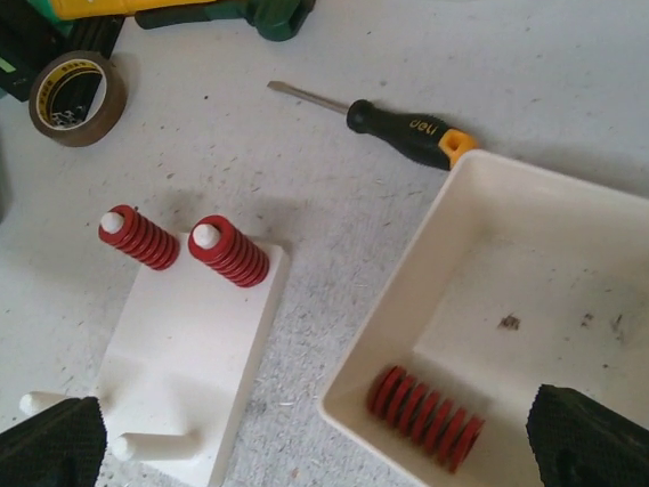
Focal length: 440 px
In the gripper's camera frame: up or down to point at the loose red spring? down
Where is the loose red spring left-right relative to the gripper fingers, and how far? (Unit: millimetres) Count right as positive. +57
Tool tip moves 70 millimetres along its heading. Still short of the white tray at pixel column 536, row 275 afterwards? True or false? true
